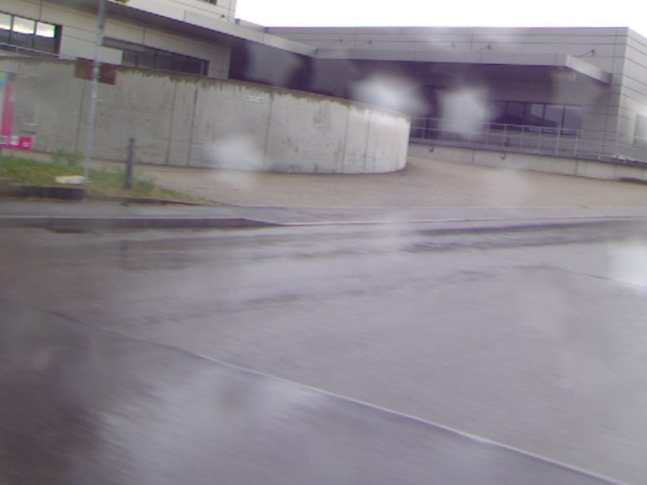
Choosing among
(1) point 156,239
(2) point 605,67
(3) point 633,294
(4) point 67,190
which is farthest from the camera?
(2) point 605,67

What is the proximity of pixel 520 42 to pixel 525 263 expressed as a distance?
33520 millimetres

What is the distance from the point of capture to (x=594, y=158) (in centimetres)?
3591

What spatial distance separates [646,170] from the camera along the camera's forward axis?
1412 inches

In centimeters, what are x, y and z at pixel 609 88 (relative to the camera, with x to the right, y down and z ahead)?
(1379, -717, 3842)

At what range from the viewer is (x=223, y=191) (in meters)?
17.0

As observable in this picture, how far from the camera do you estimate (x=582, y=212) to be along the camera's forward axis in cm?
2031

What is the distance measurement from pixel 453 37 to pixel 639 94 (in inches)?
419

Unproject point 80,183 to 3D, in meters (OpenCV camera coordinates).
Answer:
(-3.56, -0.88, 12.98)

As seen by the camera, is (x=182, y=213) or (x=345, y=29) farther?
(x=345, y=29)

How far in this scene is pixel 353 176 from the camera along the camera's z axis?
2400 cm

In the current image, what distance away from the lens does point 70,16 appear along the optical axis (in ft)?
121

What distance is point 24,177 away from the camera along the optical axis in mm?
13041

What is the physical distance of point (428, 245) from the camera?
38.7 feet

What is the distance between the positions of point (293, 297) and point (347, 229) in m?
5.56

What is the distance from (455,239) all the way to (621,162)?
25.5 metres

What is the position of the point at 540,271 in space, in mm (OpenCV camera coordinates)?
(2763, 348, 10344)

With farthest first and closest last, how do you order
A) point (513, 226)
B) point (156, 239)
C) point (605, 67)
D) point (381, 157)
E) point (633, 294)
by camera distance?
point (605, 67)
point (381, 157)
point (513, 226)
point (156, 239)
point (633, 294)

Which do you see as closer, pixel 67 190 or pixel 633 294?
pixel 633 294

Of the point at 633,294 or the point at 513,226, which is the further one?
the point at 513,226

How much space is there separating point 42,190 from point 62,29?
2679 centimetres

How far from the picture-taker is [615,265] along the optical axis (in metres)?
11.3

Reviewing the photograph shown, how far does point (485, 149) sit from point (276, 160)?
1924 cm
